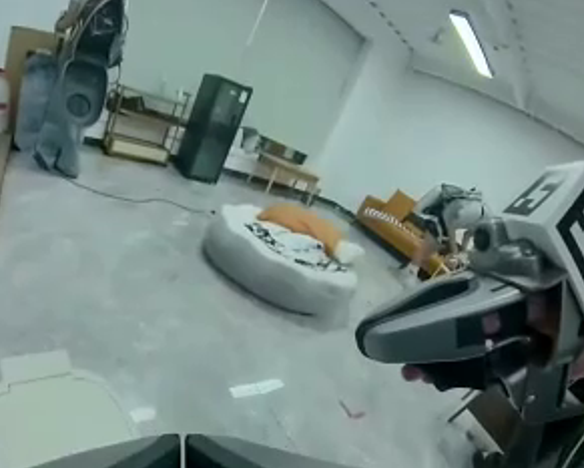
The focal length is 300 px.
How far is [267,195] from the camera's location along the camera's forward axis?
3878 mm

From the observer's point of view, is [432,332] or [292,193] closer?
[432,332]

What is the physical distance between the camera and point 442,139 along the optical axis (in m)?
4.670

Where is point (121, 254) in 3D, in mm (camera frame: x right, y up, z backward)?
(-793, -77, -1274)

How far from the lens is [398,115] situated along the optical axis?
505.5 cm

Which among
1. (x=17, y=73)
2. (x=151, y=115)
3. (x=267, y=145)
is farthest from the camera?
(x=267, y=145)

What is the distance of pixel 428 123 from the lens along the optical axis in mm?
4796

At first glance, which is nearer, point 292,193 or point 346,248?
point 346,248

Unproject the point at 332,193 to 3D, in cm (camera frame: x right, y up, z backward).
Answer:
(67.6, 67.2, -535.1)

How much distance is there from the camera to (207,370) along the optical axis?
950mm

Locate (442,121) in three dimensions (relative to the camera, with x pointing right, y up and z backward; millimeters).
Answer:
(2302, 1690, -4680)

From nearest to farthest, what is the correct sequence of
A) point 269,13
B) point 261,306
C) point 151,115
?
point 261,306 < point 151,115 < point 269,13

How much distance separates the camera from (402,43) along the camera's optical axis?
465.0 centimetres

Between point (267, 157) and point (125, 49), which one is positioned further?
point (267, 157)

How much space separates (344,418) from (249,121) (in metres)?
3.518

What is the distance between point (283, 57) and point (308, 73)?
453 millimetres

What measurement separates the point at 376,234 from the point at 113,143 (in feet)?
12.407

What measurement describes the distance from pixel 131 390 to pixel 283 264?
3.153 feet

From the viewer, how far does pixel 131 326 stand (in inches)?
36.51

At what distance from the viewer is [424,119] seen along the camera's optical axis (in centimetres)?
482.4

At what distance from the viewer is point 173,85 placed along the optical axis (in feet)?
9.632

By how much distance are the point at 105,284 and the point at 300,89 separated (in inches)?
150.08

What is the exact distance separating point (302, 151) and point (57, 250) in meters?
4.008
